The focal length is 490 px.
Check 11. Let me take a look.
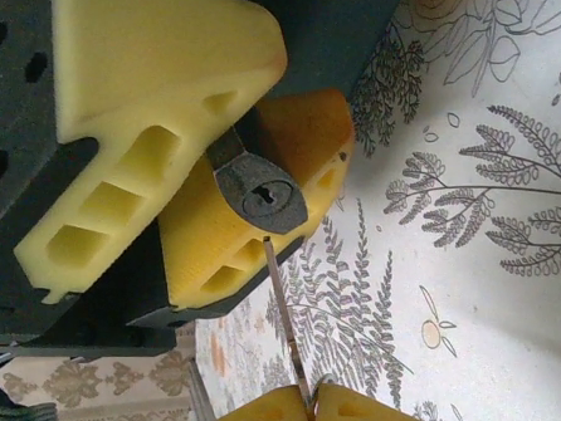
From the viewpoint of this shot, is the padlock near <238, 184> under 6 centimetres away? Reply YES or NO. NO
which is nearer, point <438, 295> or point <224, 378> point <438, 295>
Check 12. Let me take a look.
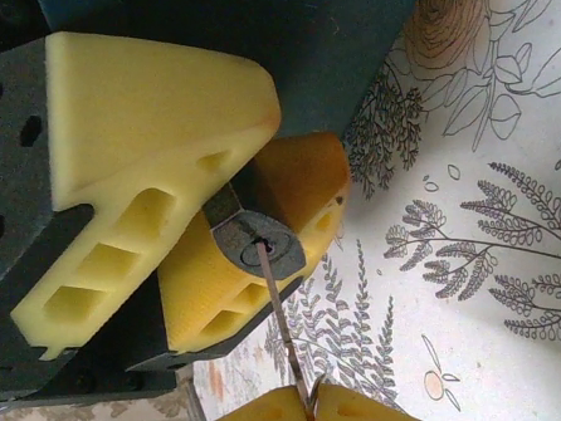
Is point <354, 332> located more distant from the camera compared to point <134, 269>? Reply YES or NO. YES
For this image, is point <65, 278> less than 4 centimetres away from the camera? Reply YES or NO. NO
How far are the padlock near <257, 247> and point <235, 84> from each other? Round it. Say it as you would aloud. three centimetres
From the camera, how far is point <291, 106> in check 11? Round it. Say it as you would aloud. twelve centimetres
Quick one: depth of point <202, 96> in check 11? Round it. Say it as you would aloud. eight centimetres
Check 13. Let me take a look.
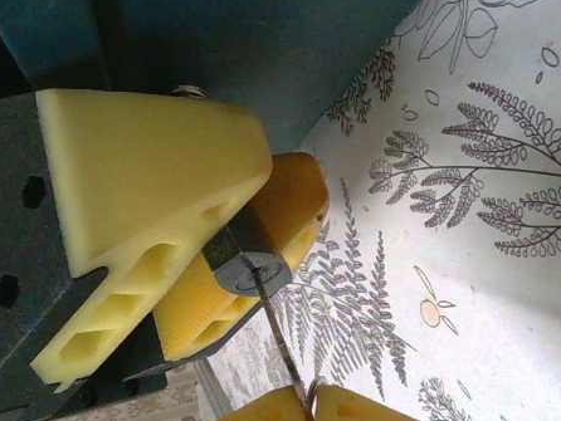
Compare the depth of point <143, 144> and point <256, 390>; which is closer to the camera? point <143, 144>
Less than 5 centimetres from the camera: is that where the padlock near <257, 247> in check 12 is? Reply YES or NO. NO
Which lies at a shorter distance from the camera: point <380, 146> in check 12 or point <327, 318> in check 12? point <380, 146> in check 12
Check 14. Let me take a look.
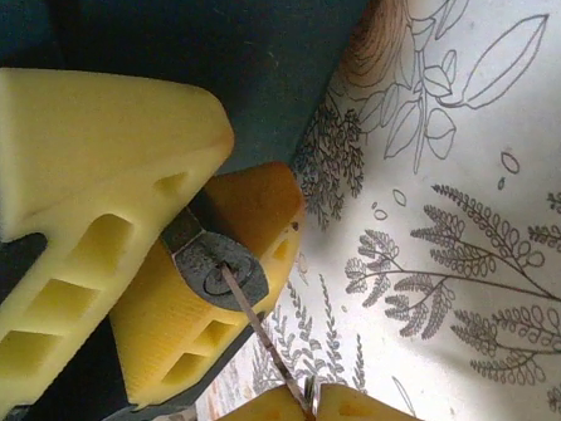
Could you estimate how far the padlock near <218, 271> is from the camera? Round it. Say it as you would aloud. nine centimetres
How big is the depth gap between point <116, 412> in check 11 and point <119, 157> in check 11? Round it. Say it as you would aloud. sixty-one centimetres
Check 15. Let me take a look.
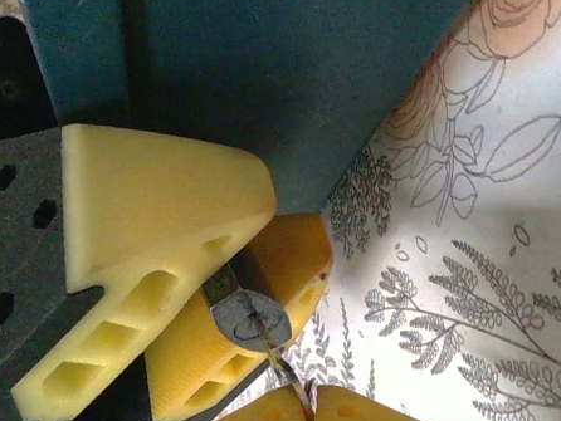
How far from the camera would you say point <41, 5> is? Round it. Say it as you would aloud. eight centimetres
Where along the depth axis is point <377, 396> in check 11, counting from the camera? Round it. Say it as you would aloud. sixteen centimetres
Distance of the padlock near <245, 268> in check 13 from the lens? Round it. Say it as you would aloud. ten centimetres
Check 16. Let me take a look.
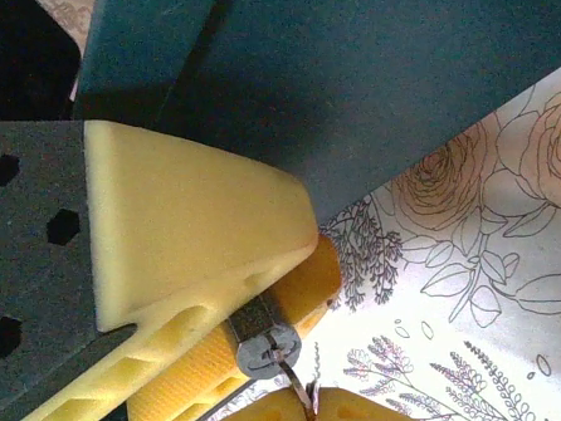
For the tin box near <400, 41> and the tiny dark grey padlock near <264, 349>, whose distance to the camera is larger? the tiny dark grey padlock
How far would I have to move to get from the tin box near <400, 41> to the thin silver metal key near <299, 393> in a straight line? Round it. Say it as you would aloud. six centimetres
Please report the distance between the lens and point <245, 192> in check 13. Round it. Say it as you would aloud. nine centimetres
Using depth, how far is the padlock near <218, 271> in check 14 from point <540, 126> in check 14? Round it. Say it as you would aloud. six centimetres
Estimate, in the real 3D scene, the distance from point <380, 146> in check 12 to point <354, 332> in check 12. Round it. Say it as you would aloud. seven centimetres
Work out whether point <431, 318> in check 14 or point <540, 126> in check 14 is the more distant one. point <431, 318> in check 14
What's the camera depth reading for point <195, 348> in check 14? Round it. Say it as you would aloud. twelve centimetres
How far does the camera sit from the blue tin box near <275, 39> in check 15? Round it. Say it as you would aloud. nine centimetres
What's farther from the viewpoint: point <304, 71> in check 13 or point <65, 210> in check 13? point <304, 71> in check 13
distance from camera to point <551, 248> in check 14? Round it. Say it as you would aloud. seven centimetres
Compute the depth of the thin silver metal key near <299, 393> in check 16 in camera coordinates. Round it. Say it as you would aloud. eight centimetres
